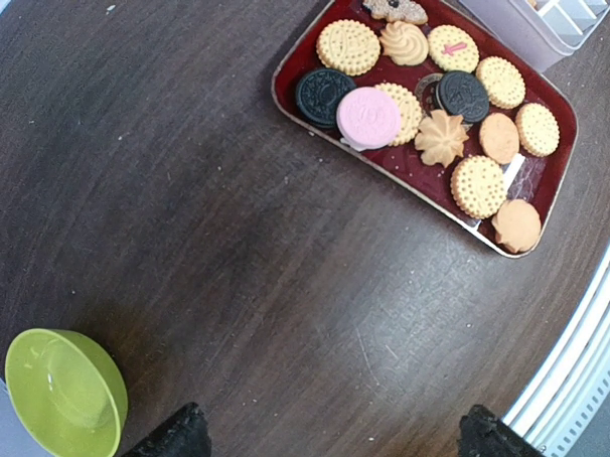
Which half of the frame is the worse place to drop a tool that must not touch the part of the white divided box at (545, 34), left or right? Answer: right
To push the white divided box at (545, 34) off the farther of the photo's left and right edges, which side of it do I poke, left or right? Answer: right
Suppose the lime-green round bowl at (65, 385) gets bumped rightward in the photo. Does that move it toward the centre? Answer: yes
